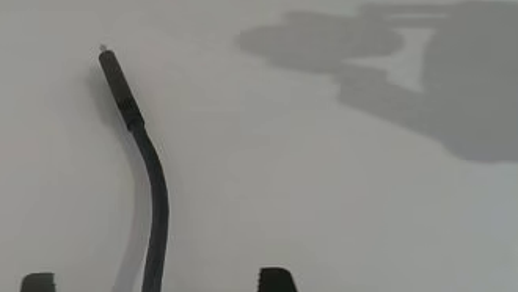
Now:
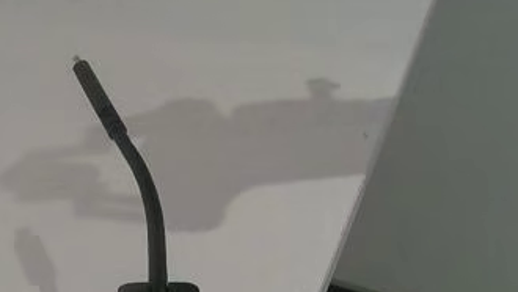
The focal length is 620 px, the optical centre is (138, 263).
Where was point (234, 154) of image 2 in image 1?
[461, 111]
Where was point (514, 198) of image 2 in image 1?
out of view
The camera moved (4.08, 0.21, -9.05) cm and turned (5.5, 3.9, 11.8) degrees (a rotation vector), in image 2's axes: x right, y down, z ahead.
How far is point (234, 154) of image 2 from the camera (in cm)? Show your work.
Match in image 1: (461, 111)
Lens distortion: small
With the camera's turn undone = (461, 111) rotated by (-5.5, -3.9, -11.8) degrees = (373, 121)
Shift in x = 373 - 234 = 139 px
Pixels from centre = 373 - 138 = 235 px
Depth = (focal length * move right - pixels from centre * move ahead) / shift = (620 * 4.08 - 235 * (-9.05)) / 139 = (2529.6 - (-2126.75)) / 139 = 4656.35 / 139 = 33.5 cm
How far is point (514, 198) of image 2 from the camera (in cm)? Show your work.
Match in image 1: out of view, so can't triangulate
Estimated depth ≈ 87.1 cm
